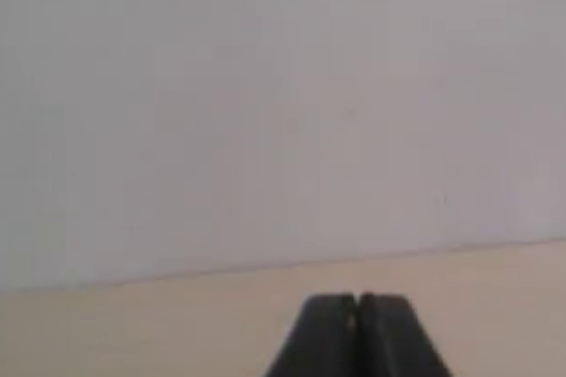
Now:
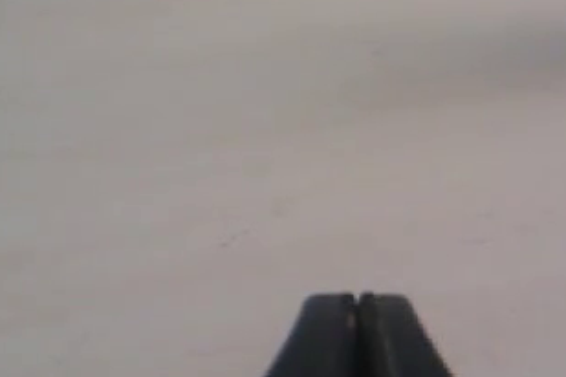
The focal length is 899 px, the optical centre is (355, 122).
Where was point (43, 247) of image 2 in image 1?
out of view
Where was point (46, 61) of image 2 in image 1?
out of view
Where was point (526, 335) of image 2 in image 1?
out of view
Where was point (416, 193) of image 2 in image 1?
out of view
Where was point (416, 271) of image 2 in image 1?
out of view
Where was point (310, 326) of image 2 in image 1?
on the gripper
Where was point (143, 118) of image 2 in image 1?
out of view
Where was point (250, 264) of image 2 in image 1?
out of view
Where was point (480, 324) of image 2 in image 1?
out of view
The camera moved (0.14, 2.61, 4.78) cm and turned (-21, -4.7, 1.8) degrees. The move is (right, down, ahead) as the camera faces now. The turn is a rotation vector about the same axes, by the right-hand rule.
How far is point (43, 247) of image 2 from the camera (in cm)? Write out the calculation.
In image 1: out of view, so can't triangulate
Depth by eye ≈ 37.7 cm
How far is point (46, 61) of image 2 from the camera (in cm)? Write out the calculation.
In image 1: out of view, so can't triangulate
Depth by eye ≈ 49.6 cm
